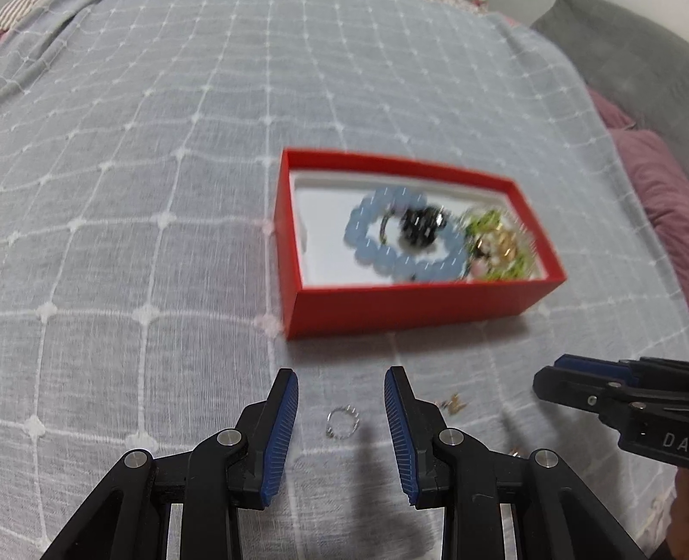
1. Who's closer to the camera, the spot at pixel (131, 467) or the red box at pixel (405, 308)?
the spot at pixel (131, 467)
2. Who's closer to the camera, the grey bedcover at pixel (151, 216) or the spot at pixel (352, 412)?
the spot at pixel (352, 412)
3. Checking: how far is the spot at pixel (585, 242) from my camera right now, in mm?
about 310mm
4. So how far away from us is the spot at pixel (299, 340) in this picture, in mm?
about 171mm
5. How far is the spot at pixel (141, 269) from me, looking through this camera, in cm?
about 16.3cm
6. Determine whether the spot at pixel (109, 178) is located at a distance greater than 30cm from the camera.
no
